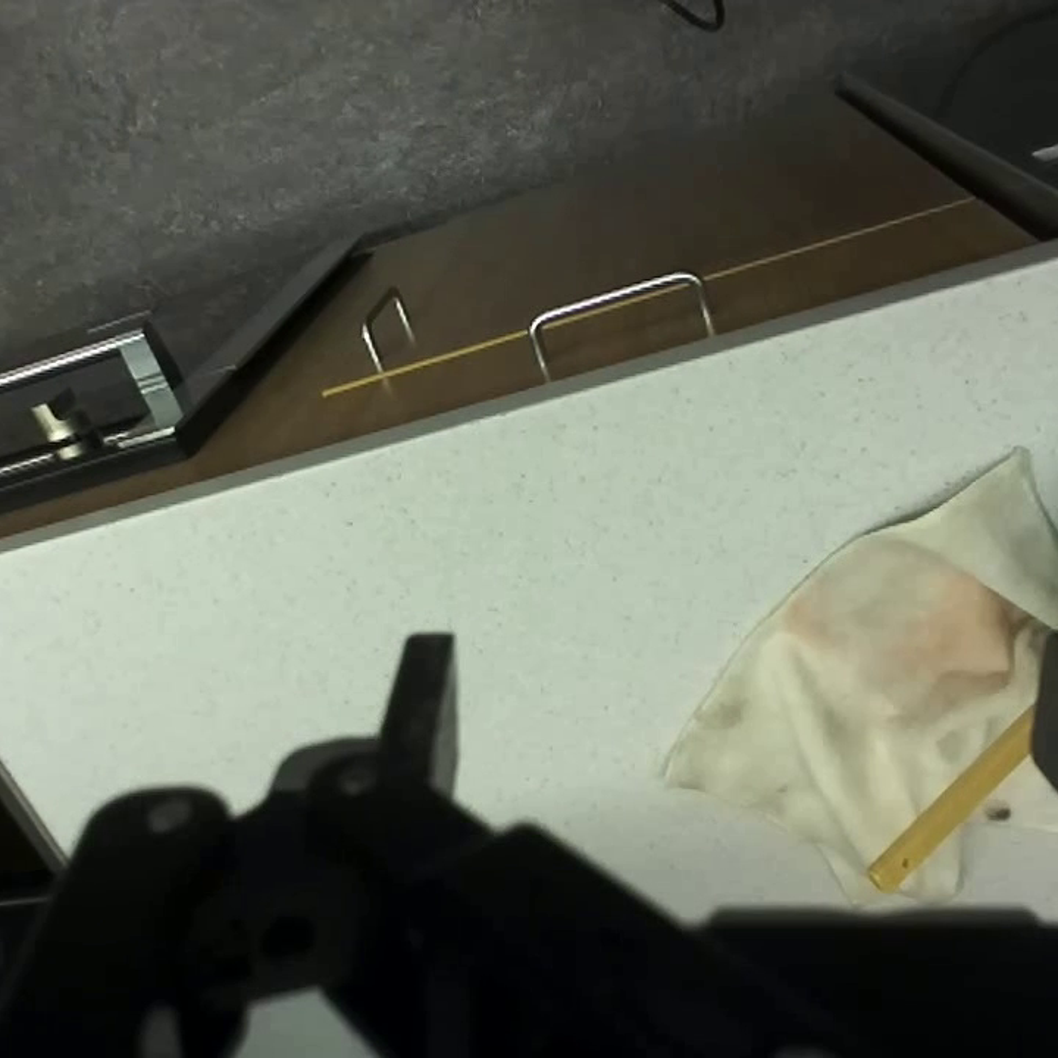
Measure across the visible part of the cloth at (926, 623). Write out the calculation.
Physical size ≈ 24.9 cm
Opposite edges: (770, 818), (1034, 489)
Size in pixels = sqrt((1034 - 770)^2 + (818 - 489)^2) = 422 px
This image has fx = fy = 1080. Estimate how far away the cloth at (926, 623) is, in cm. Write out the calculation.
Depth = focal length * physical size / size in pixels = 1080 * 24.9 / 422 = 63.7 cm
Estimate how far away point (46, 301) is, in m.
1.60
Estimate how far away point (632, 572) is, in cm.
60.2
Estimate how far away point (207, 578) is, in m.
0.63
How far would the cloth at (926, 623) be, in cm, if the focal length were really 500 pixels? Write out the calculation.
Depth = focal length * physical size / size in pixels = 500 * 24.9 / 422 = 29.5 cm
